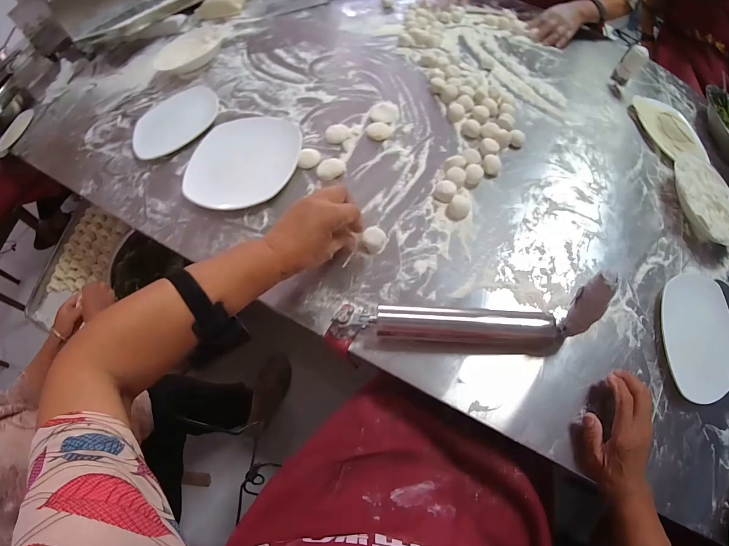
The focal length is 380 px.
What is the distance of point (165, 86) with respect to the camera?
0.676 meters

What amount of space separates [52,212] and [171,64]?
98.5 centimetres

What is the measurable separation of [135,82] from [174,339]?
0.775 meters

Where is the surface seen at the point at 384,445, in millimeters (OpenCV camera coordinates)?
(27, 198, 404)

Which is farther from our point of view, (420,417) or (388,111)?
(388,111)

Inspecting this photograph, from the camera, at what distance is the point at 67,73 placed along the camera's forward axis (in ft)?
2.441

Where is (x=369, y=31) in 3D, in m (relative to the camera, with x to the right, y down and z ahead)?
(0.030, -0.514, 0.680)

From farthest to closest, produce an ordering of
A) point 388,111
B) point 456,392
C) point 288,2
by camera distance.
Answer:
point 288,2, point 388,111, point 456,392

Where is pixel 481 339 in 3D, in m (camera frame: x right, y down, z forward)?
(0.128, 0.070, 0.390)

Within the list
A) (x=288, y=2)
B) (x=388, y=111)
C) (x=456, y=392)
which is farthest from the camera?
(x=288, y=2)

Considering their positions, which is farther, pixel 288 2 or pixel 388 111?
pixel 288 2

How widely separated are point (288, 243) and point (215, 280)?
8.2 centimetres

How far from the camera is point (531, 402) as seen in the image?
0.379 metres

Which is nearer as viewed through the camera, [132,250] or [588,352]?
[588,352]

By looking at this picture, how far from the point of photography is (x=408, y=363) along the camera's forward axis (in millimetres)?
403

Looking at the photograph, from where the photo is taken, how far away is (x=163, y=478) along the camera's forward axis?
0.585m

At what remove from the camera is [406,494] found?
33.6cm

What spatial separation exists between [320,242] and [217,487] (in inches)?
33.54

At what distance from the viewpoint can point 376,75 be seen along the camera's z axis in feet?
1.997

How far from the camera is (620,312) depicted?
40.6 cm

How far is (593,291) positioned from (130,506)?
1.347 feet

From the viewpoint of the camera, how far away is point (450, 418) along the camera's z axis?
0.416 meters

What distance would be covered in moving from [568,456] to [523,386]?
10.2cm
